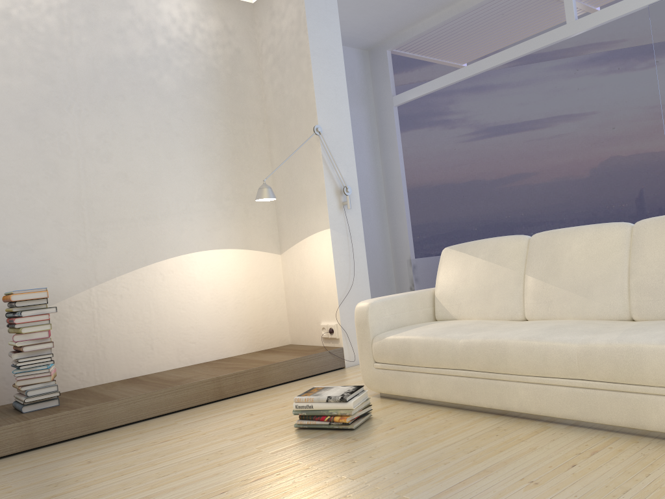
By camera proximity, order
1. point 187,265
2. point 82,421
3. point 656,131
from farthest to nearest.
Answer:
point 656,131 → point 187,265 → point 82,421

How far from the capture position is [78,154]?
4026 millimetres

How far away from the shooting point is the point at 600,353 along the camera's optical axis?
2.32 meters

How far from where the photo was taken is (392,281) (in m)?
7.53

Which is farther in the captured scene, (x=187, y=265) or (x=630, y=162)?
(x=630, y=162)

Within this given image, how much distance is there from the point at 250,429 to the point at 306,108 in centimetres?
263

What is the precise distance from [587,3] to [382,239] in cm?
367

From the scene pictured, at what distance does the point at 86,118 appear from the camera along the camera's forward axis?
4081mm

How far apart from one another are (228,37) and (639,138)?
803 cm

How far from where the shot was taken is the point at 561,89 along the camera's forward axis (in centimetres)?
1022

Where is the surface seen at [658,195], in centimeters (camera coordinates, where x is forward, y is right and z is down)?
(992, 561, -92)

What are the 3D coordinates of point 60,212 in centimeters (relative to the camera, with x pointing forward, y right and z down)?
(391, -185, -25)

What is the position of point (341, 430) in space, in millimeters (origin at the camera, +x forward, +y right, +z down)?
(2784, 42, 874)

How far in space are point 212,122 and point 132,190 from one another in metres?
0.91

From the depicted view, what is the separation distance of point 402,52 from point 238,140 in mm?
3619

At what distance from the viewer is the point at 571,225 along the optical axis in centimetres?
1018

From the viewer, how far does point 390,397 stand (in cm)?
331

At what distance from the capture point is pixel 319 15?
15.2 feet

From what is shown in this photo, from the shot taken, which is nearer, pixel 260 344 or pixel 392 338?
pixel 392 338

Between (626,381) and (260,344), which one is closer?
(626,381)

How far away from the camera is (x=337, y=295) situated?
176 inches

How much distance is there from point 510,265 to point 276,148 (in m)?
2.42

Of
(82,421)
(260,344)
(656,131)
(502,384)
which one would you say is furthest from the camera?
(656,131)
